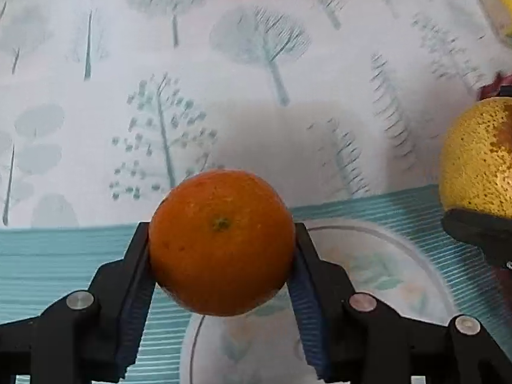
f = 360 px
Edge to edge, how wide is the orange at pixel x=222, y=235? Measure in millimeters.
About 42 millimetres.
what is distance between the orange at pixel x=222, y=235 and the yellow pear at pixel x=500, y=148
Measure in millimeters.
The distance is about 116 millimetres.
